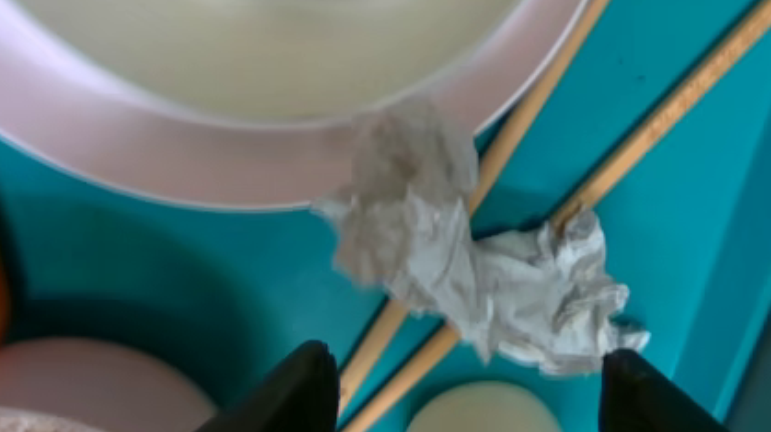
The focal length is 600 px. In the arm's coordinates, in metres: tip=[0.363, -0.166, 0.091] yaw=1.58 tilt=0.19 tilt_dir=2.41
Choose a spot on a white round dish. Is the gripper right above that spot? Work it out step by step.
White round dish: pixel (181, 149)
Where the gripper would land: (445, 261)
Gap right in the image ~ -0.068 m
Gap up in the image ~ 0.014 m
Image right, in the arm's axes = (cos(yaw), sin(yaw)) = (cos(1.58), sin(1.58)) = (-0.009, 1.000)
Image up, in the arm's axes = (-sin(yaw), cos(yaw)) = (-1.000, -0.009)
Move = gap right * image right + gap up * image up = -0.068 * (-0.009, 1.000) + 0.014 * (-1.000, -0.009) = (-0.013, -0.068) m
Target = tip + move = (0.363, -0.166) + (-0.013, -0.068) = (0.350, -0.234) m
Length of the move = sqrt((-0.013)**2 + (-0.068)**2) = 0.069 m
Lined up (within 0.02 m)? 0.069 >= 0.02, so no
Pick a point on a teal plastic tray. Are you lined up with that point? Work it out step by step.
Teal plastic tray: pixel (208, 287)
Where the gripper would land: (445, 261)
Gap right in the image ~ -0.070 m
Gap up in the image ~ -0.035 m
Image right, in the arm's axes = (cos(yaw), sin(yaw)) = (cos(1.58), sin(1.58)) = (-0.009, 1.000)
Image up, in the arm's axes = (-sin(yaw), cos(yaw)) = (-1.000, -0.009)
Move = gap right * image right + gap up * image up = -0.070 * (-0.009, 1.000) + (-0.035) * (-1.000, -0.009) = (0.036, -0.070) m
Target = tip + move = (0.363, -0.166) + (0.036, -0.070) = (0.399, -0.236) m
Length of the move = sqrt(0.036**2 + (-0.070)**2) = 0.079 m
Lined up (within 0.02 m)? 0.079 >= 0.02, so no
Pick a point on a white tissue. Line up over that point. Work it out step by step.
White tissue: pixel (519, 287)
Where the gripper would land: (445, 261)
Gap right in the image ~ 0.025 m
Gap up in the image ~ -0.030 m
Image right, in the arm's axes = (cos(yaw), sin(yaw)) = (cos(1.58), sin(1.58)) = (-0.009, 1.000)
Image up, in the arm's axes = (-sin(yaw), cos(yaw)) = (-1.000, -0.009)
Move = gap right * image right + gap up * image up = 0.025 * (-0.009, 1.000) + (-0.030) * (-1.000, -0.009) = (0.030, 0.025) m
Target = tip + move = (0.363, -0.166) + (0.030, 0.025) = (0.393, -0.141) m
Length of the move = sqrt(0.030**2 + 0.025**2) = 0.039 m
Lined up already (within 0.02 m)? 0.039 >= 0.02, so no
